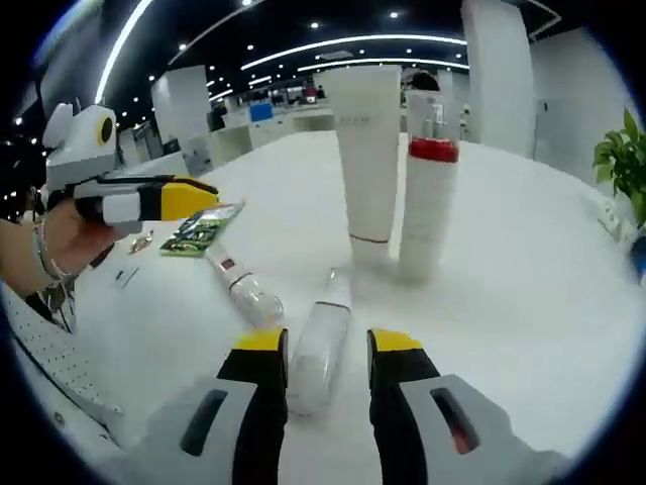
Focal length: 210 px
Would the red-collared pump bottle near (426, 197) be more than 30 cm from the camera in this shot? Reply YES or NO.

NO

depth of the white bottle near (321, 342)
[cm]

13.2 cm

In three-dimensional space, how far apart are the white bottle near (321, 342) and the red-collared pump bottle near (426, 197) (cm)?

12.4 cm

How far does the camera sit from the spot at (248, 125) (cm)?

264.3 cm

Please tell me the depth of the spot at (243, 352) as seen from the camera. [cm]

8.0 cm

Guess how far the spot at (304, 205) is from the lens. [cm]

34.5 cm

